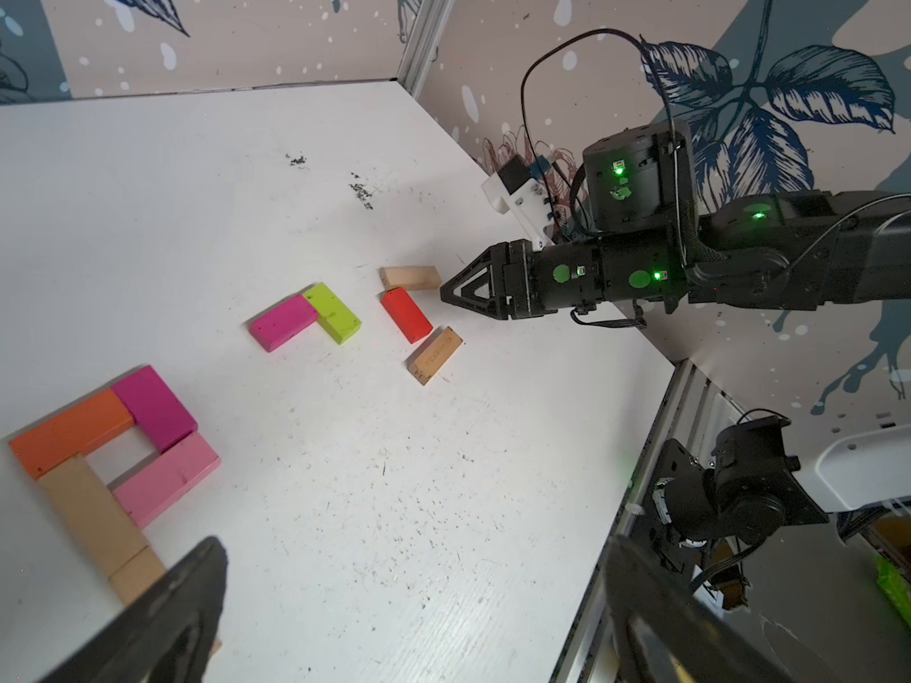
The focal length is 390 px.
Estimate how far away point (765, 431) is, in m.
0.37
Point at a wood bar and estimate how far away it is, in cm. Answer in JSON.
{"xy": [91, 512], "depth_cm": 24.3}
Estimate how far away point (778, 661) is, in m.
0.41
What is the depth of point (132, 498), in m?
0.25
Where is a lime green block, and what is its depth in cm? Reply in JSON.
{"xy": [333, 312], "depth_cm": 39.4}
